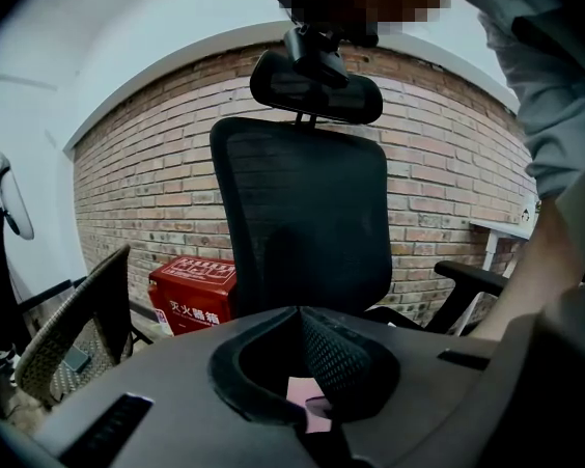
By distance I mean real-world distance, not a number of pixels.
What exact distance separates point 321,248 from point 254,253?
0.166 m

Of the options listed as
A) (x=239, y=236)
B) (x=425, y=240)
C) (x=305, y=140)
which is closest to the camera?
(x=239, y=236)

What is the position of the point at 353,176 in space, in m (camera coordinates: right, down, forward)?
(0.179, -0.169, 0.424)

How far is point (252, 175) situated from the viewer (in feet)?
1.150

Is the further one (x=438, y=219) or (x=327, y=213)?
(x=438, y=219)

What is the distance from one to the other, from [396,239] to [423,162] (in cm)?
34.5

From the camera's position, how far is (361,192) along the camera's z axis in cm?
43.1

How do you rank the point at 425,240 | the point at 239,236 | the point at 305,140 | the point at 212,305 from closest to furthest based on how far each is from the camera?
the point at 239,236 < the point at 305,140 < the point at 212,305 < the point at 425,240

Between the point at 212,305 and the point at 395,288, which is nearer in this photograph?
the point at 212,305

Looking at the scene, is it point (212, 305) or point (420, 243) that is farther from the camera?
point (420, 243)

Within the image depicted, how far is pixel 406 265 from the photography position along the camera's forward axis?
586 millimetres

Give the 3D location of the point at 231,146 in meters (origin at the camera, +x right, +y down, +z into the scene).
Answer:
(-0.148, -0.210, 0.334)

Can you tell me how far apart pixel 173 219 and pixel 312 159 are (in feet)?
2.368

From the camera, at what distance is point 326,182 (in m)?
0.403

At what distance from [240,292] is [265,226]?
0.528ft

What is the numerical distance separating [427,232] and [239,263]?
0.739 metres

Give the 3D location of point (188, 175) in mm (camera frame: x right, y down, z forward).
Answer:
(-486, -268, 623)

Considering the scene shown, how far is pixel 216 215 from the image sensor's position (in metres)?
0.637

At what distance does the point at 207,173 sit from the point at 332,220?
56.5cm

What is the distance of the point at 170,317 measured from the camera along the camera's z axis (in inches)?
21.64

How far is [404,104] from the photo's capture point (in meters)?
0.445

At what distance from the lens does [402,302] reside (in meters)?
0.622

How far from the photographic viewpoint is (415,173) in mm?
504
